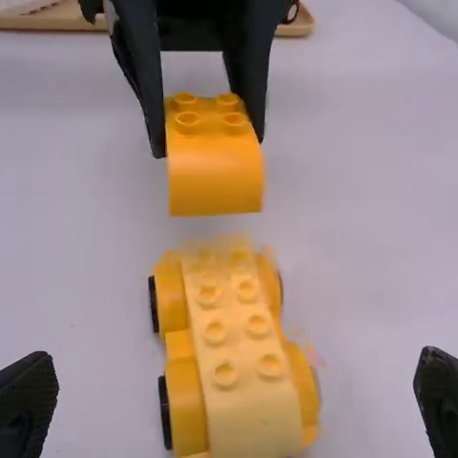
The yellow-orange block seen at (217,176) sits 2 in from the gripper's fingertips.
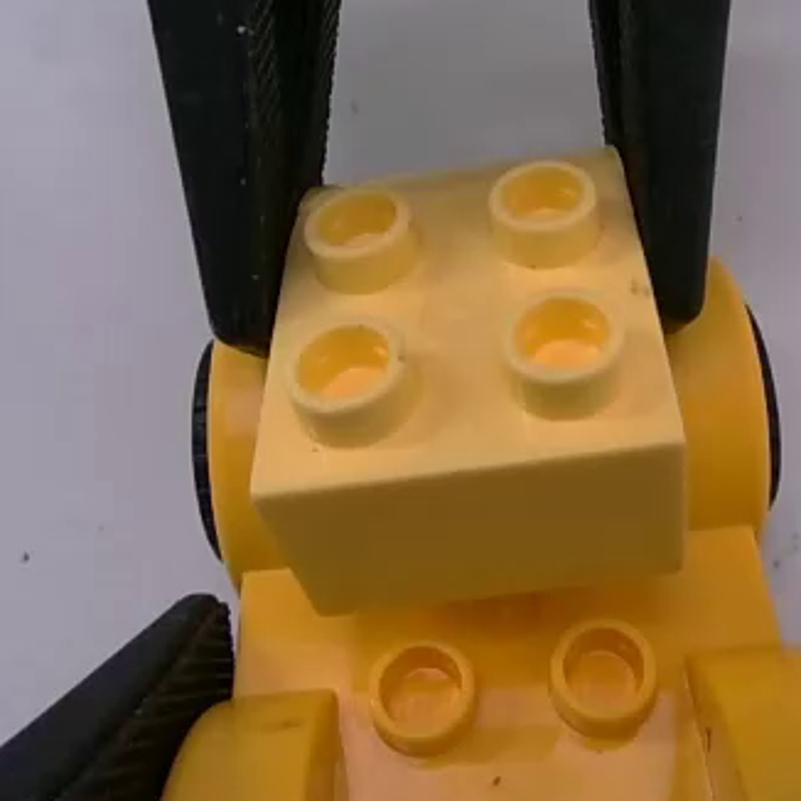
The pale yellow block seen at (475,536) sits 1 in from the gripper's fingertips.
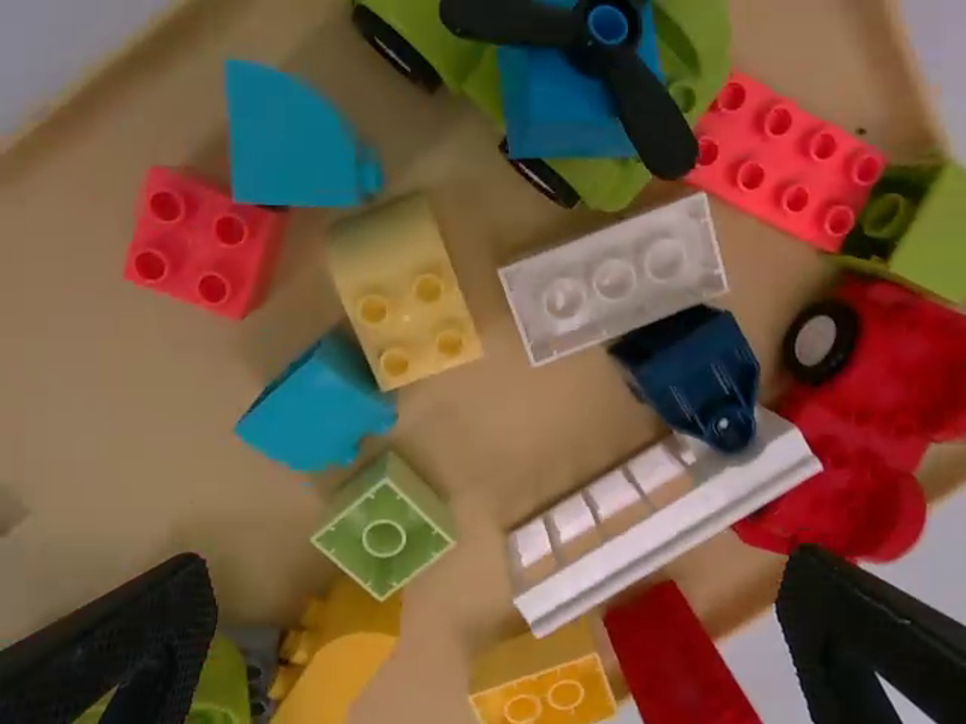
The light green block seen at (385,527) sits 4 in from the gripper's fingertips.
